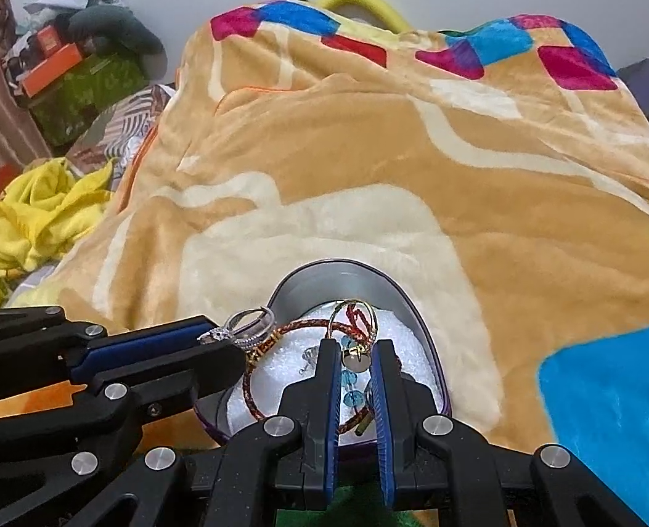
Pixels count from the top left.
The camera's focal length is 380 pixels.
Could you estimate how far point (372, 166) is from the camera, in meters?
It's about 0.248 m away.
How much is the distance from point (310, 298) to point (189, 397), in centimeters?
Straight line: 8.4 cm.
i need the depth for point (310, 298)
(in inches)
Point (310, 298) sits about 7.0 in away.
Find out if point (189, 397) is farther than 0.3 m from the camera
No
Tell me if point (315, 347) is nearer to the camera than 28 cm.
Yes
